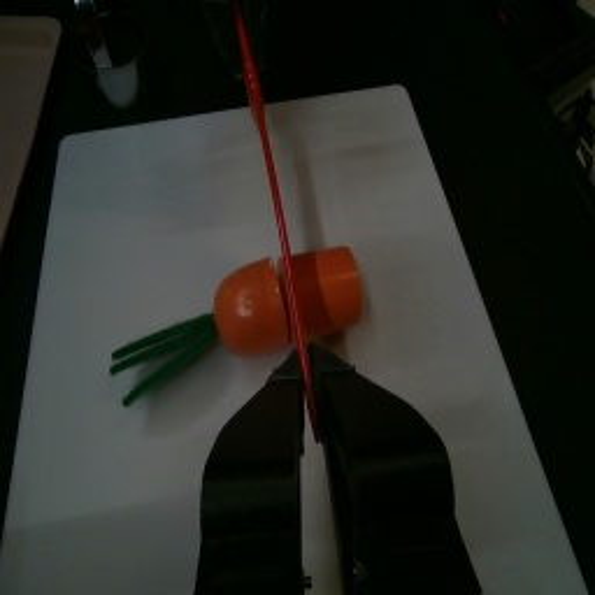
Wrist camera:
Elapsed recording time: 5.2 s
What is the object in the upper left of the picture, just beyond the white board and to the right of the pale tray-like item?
A clear cup

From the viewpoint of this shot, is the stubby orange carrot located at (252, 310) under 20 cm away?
Yes

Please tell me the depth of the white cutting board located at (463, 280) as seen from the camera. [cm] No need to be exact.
About 22 cm

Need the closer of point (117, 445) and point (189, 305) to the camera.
Point (117, 445)

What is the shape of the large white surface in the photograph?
Rectangular with rounded corners

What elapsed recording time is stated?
5.2 s

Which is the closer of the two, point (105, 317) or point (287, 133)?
Point (105, 317)

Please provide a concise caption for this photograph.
Gripper cutting a toy carrot with a red blade

